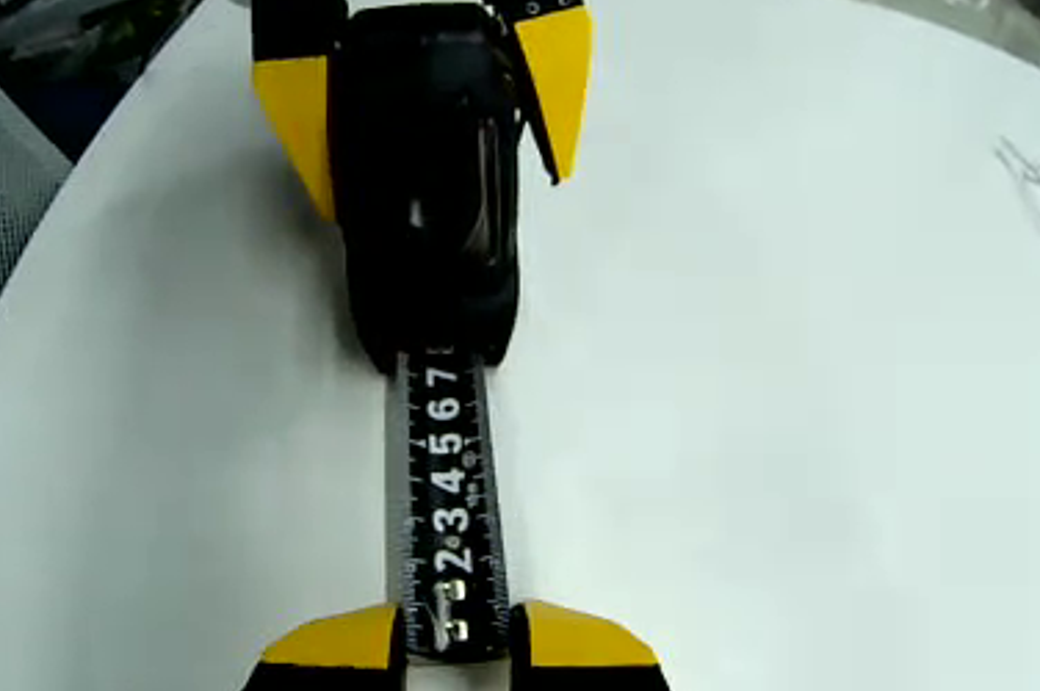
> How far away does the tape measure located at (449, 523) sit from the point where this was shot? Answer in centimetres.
About 12.8 cm.
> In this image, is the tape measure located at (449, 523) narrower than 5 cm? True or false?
True.
